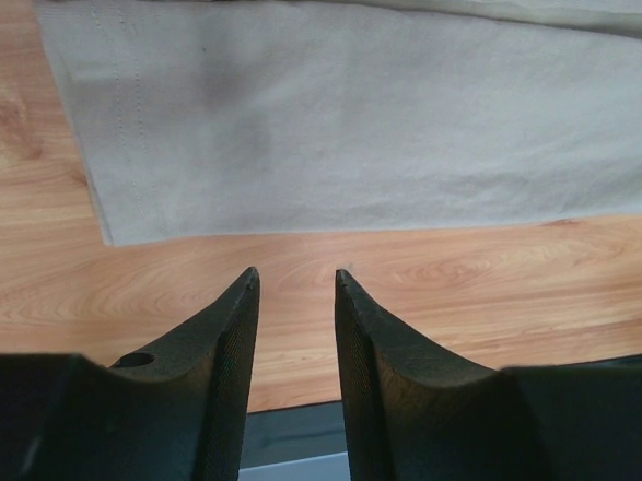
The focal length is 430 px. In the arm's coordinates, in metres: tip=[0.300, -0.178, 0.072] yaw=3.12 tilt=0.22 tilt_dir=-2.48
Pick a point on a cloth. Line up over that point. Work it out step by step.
Cloth: at (224, 117)
Going straight down, the gripper lands at: (274, 178)
Gap right in the image ≈ -0.019 m
Gap up in the image ≈ 0.033 m
Image right, in the arm's axes = (cos(yaw), sin(yaw)) = (cos(3.12), sin(3.12)) = (-1.000, 0.022)
Image up, in the arm's axes = (-sin(yaw), cos(yaw)) = (-0.022, -1.000)
Move = gap right × image right + gap up × image up = -0.019 × (-1.000, 0.022) + 0.033 × (-0.022, -1.000) = (0.018, -0.033) m
Target = tip + move = (0.300, -0.178) + (0.018, -0.033) = (0.318, -0.211) m
Distance to move = √(0.018² + (-0.033)²) = 0.038 m
Lined up before the move (within 0.02 m)? 0.038 ≥ 0.02, so no
